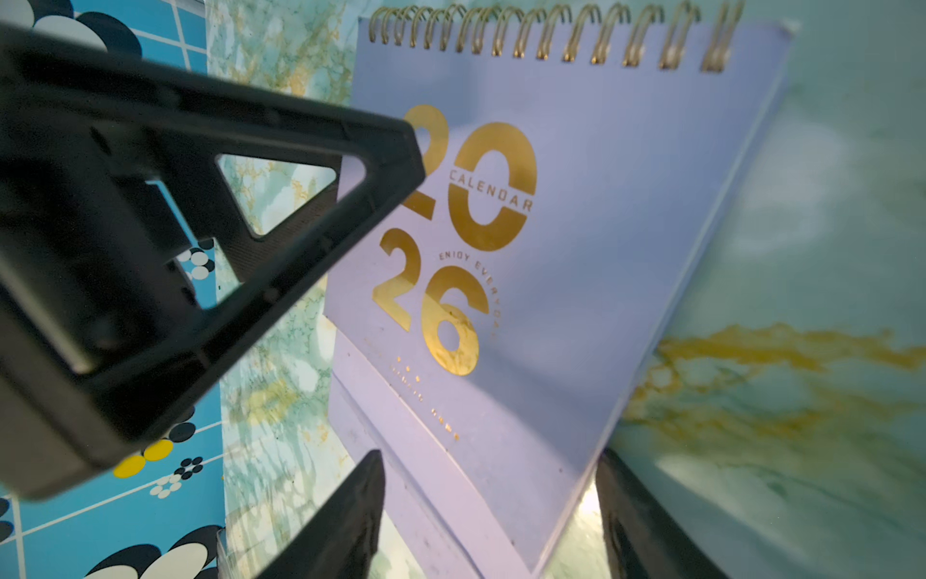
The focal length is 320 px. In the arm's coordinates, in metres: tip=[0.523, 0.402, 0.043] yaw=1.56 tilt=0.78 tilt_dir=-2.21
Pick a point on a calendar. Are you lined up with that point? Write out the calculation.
Calendar: pixel (488, 455)
Spot straight below the gripper: (518, 441)
Error right in the image ≈ -0.014 m
Error up in the image ≈ -0.010 m
Image right, in the arm's axes = (cos(yaw), sin(yaw)) = (cos(1.56), sin(1.56)) = (0.011, 1.000)
Image up, in the arm's axes = (-sin(yaw), cos(yaw)) = (-1.000, 0.011)
Move = error right × image right + error up × image up = -0.014 × (0.011, 1.000) + (-0.010) × (-1.000, 0.011) = (0.010, -0.014) m
Goal = tip + move = (0.523, 0.402) + (0.010, -0.014) = (0.533, 0.388) m
Distance to move = √(0.010² + (-0.014)²) = 0.017 m
Lined up (within 0.02 m)? 0.017 < 0.02, so yes
